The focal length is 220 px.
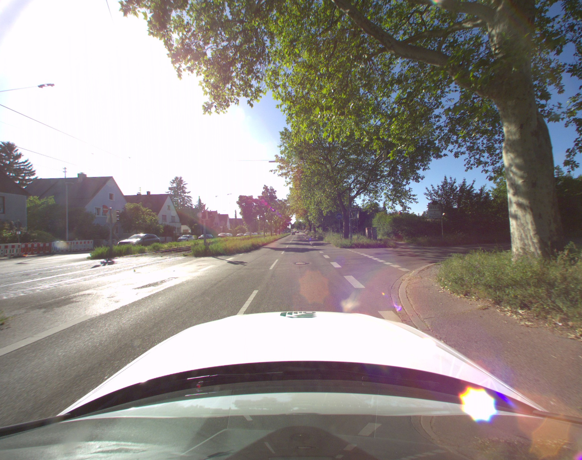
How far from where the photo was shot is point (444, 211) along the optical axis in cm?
1634

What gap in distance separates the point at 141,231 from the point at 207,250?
36.4 meters

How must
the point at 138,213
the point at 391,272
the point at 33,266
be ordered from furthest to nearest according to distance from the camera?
1. the point at 138,213
2. the point at 33,266
3. the point at 391,272

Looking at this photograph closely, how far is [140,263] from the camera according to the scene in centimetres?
1090

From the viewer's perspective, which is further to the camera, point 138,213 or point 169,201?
point 169,201

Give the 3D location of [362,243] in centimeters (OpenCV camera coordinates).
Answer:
(532, 115, 1727)

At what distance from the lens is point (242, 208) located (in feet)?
76.2

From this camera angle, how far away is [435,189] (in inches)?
736

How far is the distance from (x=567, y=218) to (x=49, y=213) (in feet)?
181

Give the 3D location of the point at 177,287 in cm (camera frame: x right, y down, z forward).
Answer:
(-322, 159, 594)

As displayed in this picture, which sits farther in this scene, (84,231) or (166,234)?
(166,234)

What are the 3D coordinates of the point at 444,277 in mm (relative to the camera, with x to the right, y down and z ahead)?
(3634, 1163, 5316)

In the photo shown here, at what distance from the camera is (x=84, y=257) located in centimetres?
1481

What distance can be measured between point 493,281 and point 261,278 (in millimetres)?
5550

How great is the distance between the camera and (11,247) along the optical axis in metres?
17.2

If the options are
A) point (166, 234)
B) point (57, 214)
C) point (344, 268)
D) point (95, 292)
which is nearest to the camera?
point (95, 292)

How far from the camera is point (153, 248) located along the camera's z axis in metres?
20.6

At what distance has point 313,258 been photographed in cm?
1158

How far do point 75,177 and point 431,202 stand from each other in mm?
51038

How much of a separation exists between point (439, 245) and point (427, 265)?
9.70m

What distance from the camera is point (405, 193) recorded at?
22.8 metres

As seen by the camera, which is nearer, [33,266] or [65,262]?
[33,266]

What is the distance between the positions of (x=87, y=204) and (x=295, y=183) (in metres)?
32.7
